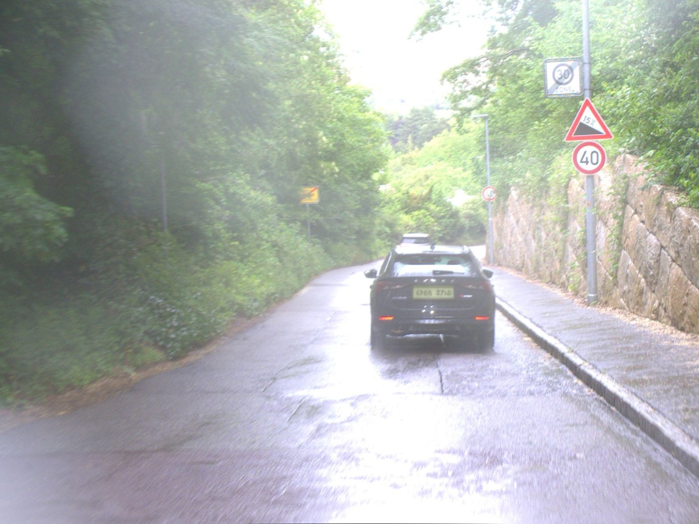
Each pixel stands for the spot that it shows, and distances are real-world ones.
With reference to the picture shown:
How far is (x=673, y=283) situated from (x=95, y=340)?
8.48 metres

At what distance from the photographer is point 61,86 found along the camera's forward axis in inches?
687

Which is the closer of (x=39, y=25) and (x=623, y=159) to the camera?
(x=39, y=25)

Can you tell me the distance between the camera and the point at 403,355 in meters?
19.8

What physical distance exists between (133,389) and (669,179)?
399 inches

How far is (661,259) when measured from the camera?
21.4 meters

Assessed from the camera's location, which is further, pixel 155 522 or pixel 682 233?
pixel 682 233

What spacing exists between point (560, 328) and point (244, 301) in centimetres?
709

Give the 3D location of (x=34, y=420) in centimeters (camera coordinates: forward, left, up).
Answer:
(1301, 273, -137)

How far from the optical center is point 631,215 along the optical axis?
989 inches

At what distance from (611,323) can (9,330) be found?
10.4 m

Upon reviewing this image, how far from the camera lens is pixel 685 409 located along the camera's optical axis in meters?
11.7

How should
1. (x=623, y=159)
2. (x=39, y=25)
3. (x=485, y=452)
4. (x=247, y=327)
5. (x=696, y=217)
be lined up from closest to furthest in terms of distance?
(x=485, y=452)
(x=39, y=25)
(x=696, y=217)
(x=247, y=327)
(x=623, y=159)

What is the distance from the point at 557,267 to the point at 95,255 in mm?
22251

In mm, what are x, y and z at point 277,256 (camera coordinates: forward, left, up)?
(34362, 1657, 121)

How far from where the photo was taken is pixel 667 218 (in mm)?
21750

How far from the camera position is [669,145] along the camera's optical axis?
2266cm

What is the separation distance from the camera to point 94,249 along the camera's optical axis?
17.9 m

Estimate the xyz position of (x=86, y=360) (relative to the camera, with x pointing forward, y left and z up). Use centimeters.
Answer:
(1548, 272, -102)

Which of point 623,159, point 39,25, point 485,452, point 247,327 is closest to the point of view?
point 485,452

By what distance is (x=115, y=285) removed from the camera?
18.3 meters

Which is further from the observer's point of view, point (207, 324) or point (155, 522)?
point (207, 324)

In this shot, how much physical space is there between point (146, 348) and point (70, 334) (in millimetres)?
1864
